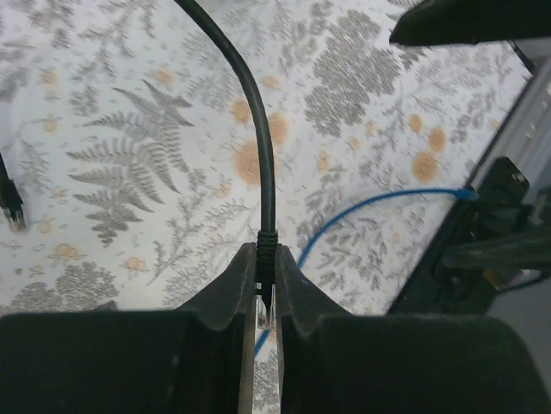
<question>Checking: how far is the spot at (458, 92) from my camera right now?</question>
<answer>The distance between the lens and the spot at (458, 92) is 438 millimetres.</answer>
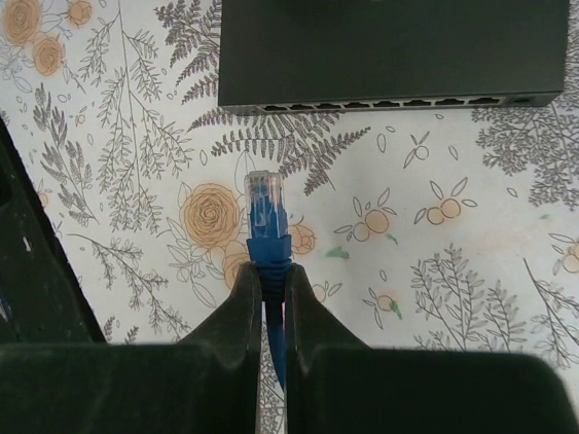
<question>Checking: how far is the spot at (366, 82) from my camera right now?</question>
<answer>The distance between the lens and the spot at (366, 82) is 191 millimetres.</answer>
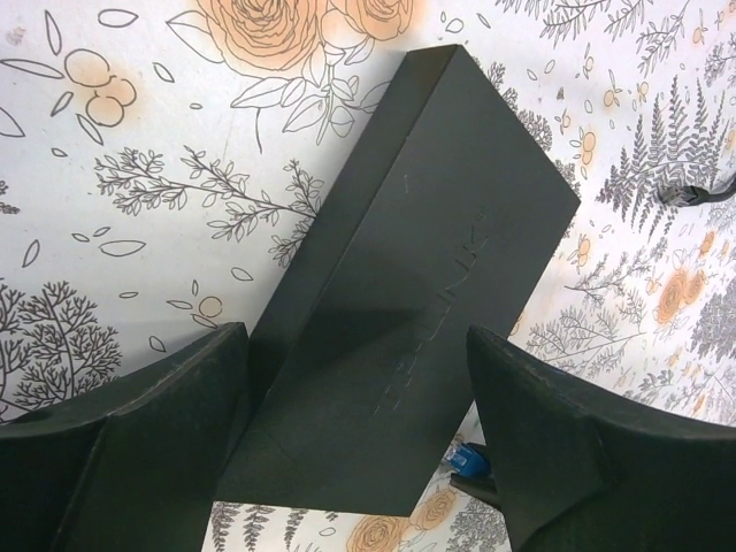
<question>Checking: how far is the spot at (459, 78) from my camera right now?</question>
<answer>The distance between the lens and the spot at (459, 78) is 139 millimetres.</answer>
